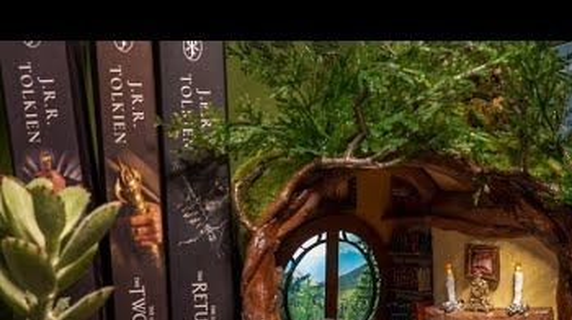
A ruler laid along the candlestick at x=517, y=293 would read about 0.02 metres.
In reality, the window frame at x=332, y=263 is 0.06 metres wide.
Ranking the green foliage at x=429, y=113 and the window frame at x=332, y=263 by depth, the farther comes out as the window frame.
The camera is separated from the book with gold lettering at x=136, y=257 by 0.42 metres.
